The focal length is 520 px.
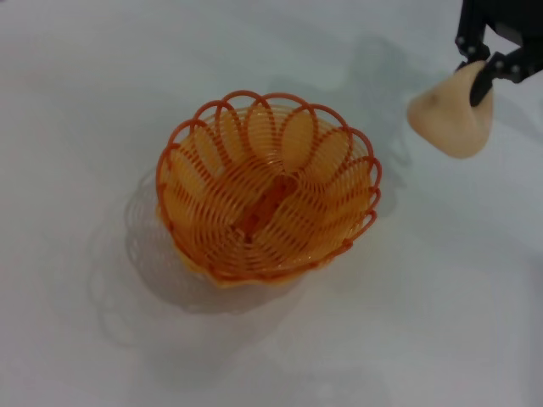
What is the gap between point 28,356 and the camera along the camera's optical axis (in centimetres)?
25.1

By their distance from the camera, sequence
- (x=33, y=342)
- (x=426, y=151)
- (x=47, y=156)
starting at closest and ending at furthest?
(x=33, y=342)
(x=47, y=156)
(x=426, y=151)

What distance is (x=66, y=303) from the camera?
27.5 centimetres

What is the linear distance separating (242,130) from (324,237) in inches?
3.87

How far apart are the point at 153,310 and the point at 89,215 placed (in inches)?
2.94

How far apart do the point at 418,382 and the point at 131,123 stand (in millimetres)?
261

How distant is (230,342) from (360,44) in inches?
15.77

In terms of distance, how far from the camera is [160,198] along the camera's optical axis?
282 millimetres

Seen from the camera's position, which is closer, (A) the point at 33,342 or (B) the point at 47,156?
(A) the point at 33,342

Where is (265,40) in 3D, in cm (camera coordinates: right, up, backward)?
(-0.1, 16.6, -51.9)

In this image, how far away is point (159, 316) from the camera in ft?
0.936

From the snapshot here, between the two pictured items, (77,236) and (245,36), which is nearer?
(77,236)

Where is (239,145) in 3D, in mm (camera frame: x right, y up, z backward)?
(-18, 42, -361)

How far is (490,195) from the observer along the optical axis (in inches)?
17.87

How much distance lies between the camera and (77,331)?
267 mm

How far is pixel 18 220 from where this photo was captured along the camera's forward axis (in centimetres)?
29.9

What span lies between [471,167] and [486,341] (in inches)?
7.31

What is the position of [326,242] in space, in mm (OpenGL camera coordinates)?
(36, -22, -310)

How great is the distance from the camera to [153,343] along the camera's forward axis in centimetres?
27.4

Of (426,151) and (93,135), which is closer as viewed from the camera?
(93,135)

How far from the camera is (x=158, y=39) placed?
464mm

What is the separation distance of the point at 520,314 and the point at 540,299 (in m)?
0.029

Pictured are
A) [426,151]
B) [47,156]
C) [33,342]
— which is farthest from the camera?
[426,151]
